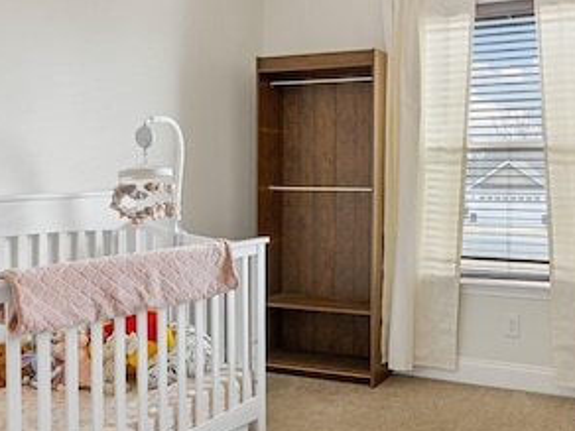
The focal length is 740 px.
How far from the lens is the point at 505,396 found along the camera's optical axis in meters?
3.86

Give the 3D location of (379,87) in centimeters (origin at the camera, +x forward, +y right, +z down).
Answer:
(401, 51, -71)

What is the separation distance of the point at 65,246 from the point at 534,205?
2389 millimetres

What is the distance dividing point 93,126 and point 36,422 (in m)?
1.43

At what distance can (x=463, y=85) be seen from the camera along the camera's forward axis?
3934 millimetres

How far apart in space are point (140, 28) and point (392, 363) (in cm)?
223

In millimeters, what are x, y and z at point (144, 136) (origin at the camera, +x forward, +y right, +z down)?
(3089, -596, -334)

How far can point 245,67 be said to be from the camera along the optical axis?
4.44 m

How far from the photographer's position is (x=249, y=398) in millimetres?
3108

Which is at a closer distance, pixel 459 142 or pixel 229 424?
pixel 229 424

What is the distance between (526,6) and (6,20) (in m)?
2.58

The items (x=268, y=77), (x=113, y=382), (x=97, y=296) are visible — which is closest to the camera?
(x=97, y=296)

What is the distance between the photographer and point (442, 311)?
4074 millimetres

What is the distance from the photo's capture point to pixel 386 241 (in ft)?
13.5

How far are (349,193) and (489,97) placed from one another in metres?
0.99

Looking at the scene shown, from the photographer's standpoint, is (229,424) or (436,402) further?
(436,402)

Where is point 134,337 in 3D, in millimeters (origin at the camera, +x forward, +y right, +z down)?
(2810, -567, 449)

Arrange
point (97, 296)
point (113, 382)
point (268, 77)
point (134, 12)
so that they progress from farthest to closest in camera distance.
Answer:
1. point (268, 77)
2. point (134, 12)
3. point (113, 382)
4. point (97, 296)

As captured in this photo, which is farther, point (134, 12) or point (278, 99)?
point (278, 99)

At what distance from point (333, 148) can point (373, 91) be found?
47 centimetres

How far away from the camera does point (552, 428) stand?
3.39m

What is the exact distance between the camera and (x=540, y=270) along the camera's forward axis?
392 centimetres

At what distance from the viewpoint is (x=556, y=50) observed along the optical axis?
3692mm
